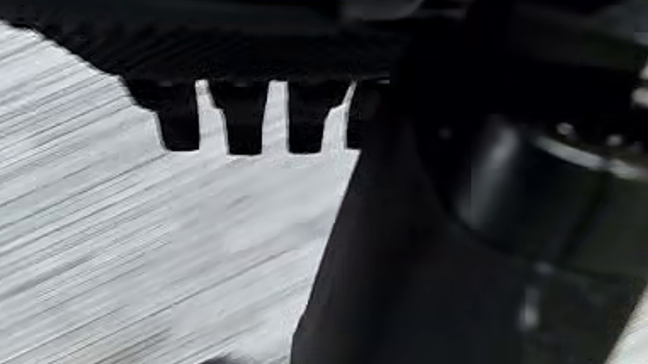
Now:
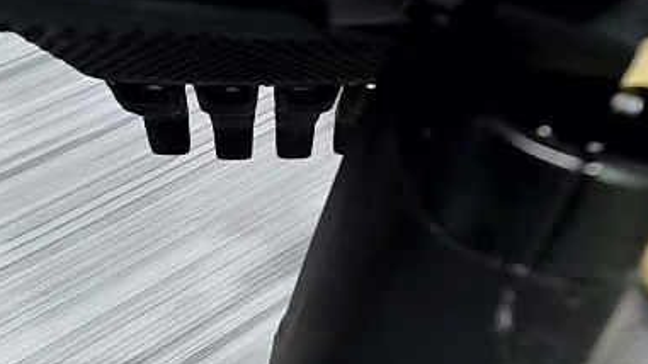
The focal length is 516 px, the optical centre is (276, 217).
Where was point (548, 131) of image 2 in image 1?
on the gripper
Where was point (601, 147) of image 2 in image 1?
on the gripper
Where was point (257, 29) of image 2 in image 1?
on the gripper
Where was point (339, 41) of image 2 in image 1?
on the gripper
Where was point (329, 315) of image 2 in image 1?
on the gripper
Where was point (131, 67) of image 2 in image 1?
on the gripper
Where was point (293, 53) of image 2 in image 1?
on the gripper
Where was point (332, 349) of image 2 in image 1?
on the gripper
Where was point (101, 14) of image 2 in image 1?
on the gripper
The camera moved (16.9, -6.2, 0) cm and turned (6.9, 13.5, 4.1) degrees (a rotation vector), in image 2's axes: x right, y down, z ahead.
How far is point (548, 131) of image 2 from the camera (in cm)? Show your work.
Match in image 1: it moves with the camera, so can't triangulate
Depth by eye ≈ 4.9 cm
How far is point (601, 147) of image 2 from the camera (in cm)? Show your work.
Match in image 1: it moves with the camera, so can't triangulate
Depth by eye ≈ 4.7 cm
